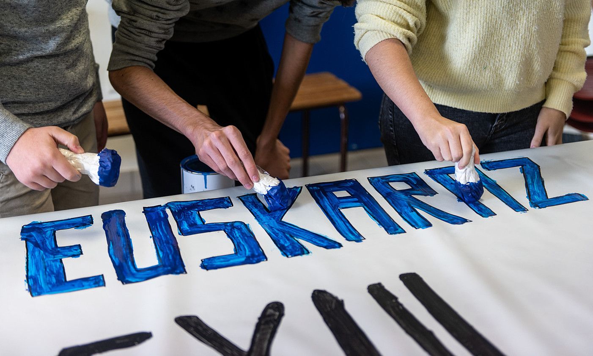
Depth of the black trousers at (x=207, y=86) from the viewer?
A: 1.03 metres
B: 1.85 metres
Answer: B: 1.85 metres
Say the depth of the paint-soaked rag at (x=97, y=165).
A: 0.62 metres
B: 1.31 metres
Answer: B: 1.31 metres
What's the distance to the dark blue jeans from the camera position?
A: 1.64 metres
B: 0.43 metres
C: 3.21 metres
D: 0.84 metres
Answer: A: 1.64 metres
